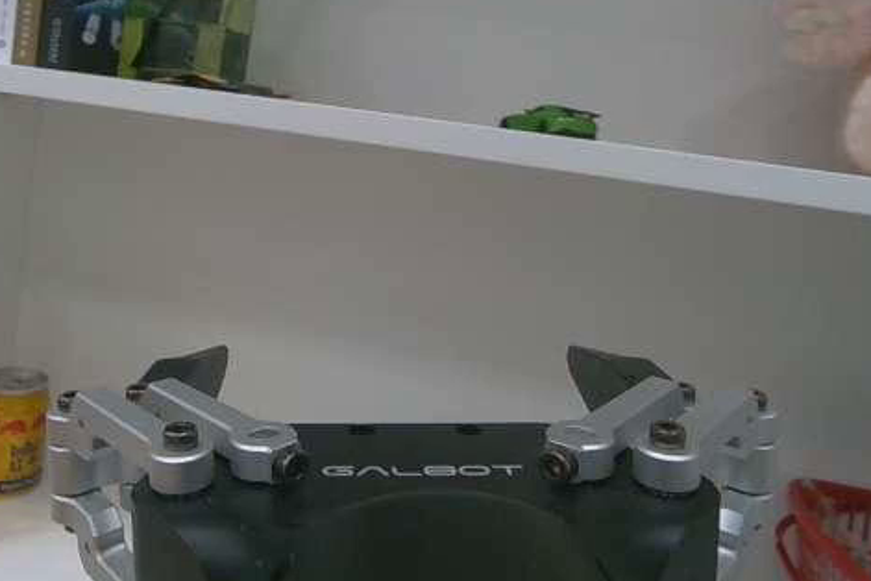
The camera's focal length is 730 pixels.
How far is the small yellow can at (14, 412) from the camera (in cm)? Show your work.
True span ≈ 9.9 cm
Edge pixels: (7, 493), (19, 368)
Span in the image = √((19 − 7)² + (493 − 368)²) = 126 px
Distance from the camera = focal length × true span / span in the image = 730 × 9.9 / 126 = 57.4 cm
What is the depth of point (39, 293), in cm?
73.7
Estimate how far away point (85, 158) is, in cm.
71.7
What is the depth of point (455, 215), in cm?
63.6
